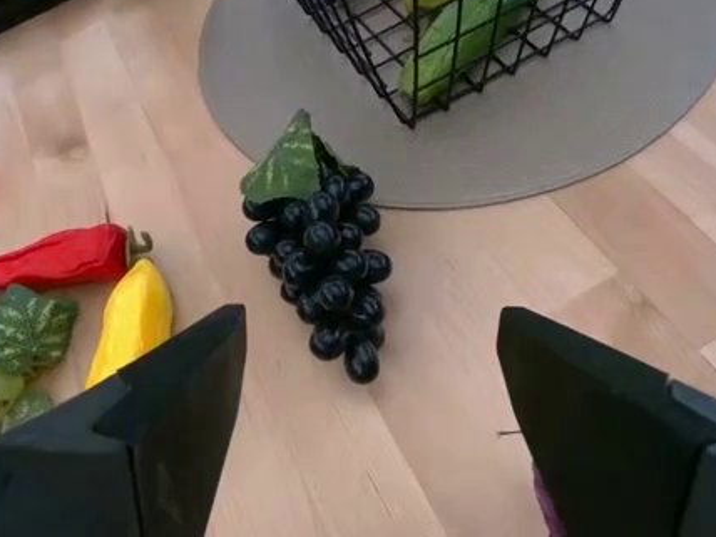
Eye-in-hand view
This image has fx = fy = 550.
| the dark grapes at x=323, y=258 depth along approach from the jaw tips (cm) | 14 |
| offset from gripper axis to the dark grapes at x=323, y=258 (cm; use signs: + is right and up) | (-1, -4) |
